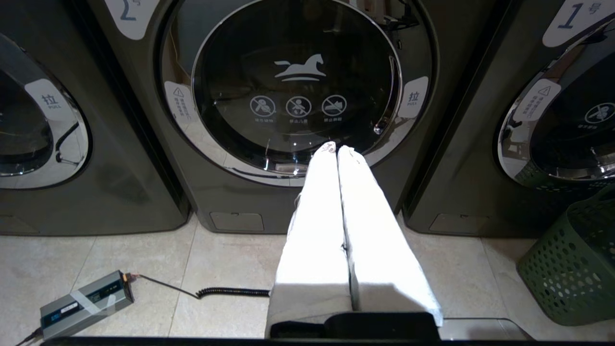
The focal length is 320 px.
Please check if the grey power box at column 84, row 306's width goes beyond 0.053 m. yes
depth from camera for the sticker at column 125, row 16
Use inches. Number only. 19.6
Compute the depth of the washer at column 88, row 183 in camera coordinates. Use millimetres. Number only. 840
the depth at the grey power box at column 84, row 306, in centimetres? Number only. 88.2
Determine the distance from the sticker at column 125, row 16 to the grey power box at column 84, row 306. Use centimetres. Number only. 80.5
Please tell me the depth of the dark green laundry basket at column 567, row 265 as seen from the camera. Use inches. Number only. 32.2
